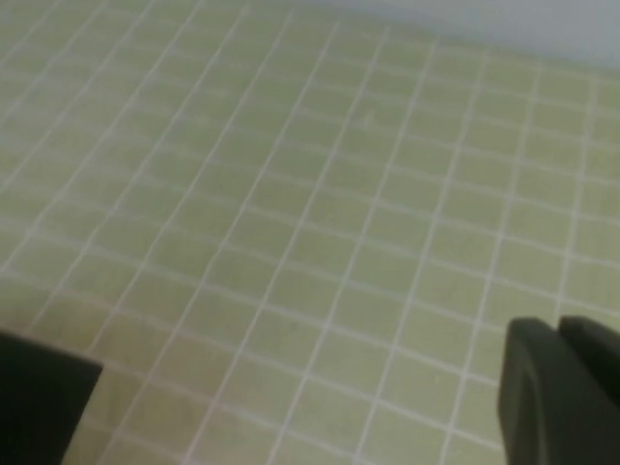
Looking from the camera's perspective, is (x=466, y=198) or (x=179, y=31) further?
(x=179, y=31)

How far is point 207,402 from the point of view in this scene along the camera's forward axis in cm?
43.7

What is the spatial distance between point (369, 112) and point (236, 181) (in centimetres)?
14.1

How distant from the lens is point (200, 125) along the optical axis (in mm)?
602

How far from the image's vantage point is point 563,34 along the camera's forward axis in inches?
23.50

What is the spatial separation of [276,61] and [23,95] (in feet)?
0.790

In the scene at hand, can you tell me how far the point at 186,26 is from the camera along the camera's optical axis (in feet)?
2.279

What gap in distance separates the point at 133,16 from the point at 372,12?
0.252m

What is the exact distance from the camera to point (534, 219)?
52.4 centimetres

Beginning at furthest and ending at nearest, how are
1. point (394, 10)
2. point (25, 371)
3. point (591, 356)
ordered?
1. point (394, 10)
2. point (25, 371)
3. point (591, 356)

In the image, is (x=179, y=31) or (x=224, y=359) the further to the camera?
(x=179, y=31)

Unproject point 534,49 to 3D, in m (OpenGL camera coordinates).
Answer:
(0.206, 0.168, -0.621)

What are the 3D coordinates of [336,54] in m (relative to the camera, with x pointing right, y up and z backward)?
(0.026, 0.175, -0.659)

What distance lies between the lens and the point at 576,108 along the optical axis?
1.965 feet

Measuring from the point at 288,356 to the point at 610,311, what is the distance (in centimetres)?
22.9

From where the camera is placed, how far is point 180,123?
0.604 m

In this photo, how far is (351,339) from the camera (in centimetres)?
46.3

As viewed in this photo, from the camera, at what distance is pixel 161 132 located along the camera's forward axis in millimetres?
597

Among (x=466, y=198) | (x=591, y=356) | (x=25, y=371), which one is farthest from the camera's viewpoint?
(x=466, y=198)

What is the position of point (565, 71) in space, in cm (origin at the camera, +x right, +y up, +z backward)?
(23.8, 15.0, -62.8)

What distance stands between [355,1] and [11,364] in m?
0.443

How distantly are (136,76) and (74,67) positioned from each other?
6.4 cm

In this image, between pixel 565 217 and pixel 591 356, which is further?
pixel 565 217
